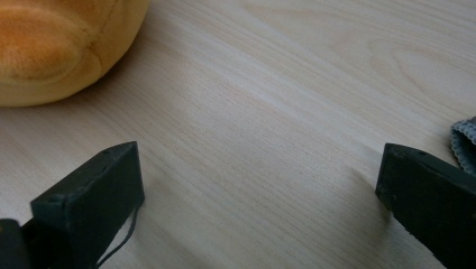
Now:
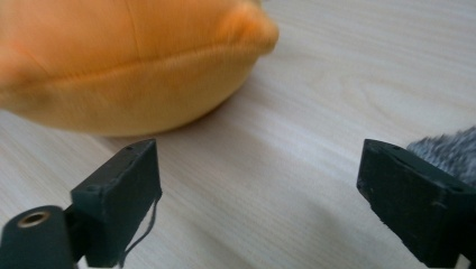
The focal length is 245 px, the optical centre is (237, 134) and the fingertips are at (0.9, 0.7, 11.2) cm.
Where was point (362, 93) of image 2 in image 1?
[393, 61]
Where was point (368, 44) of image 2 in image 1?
[401, 6]
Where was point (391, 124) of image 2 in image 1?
[427, 100]
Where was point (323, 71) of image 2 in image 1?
[349, 32]
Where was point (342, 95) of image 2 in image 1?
[371, 62]
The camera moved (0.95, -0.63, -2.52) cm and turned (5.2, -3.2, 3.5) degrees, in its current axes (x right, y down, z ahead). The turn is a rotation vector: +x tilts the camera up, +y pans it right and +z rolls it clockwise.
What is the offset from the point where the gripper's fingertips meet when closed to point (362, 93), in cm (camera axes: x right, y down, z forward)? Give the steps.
In image 1: (393, 61)
Lens distortion: small
Without the rotation = (393, 61) rotated by (-5.2, 3.2, -3.5) degrees = (405, 73)
Parallax in x = 405 - 362 = 43 px
Pixels from centre = 405 - 237 = 168 px
Depth = (focal length * move right - pixels from centre * move ahead) / parallax = (245 * 0.95 - 168 * (-2.52)) / 43 = (232.75 - (-423.36)) / 43 = 656.11 / 43 = 15.3 cm
Right of the camera = (x - centre x) * depth / focal length = (362 - 237) * 15.3 / 245 = 7.8 cm
Down from the camera = (y - centre y) * depth / focal length = (93 - 134) * 15.3 / 245 = -2.6 cm
From the fingertips = (right, down, depth) - fingertips = (7.8, -2.6, 15.3) - (0.9, 0.7, 11.2) = (6.9, -3.3, 4.1) cm
Between the fingers? no
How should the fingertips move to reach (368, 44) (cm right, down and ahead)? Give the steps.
In image 1: (401, 6)
Lens distortion: small
Without the rotation = (401, 6) rotated by (-5.2, 3.2, -3.5) degrees = (406, 19)
Parallax in x = 406 - 368 = 38 px
Pixels from centre = 406 - 237 = 169 px
Depth = (focal length * move right - pixels from centre * move ahead) / parallax = (245 * 0.95 - 169 * (-2.52)) / 38 = (232.75 - (-425.88)) / 38 = 658.63 / 38 = 17.3 cm
Right of the camera: about 9.4 cm
Down from the camera: about -6.4 cm
From the fingertips = (right, down, depth) - fingertips = (9.4, -6.4, 17.3) - (0.9, 0.7, 11.2) = (8.5, -7.1, 6.1) cm
Between the fingers? no
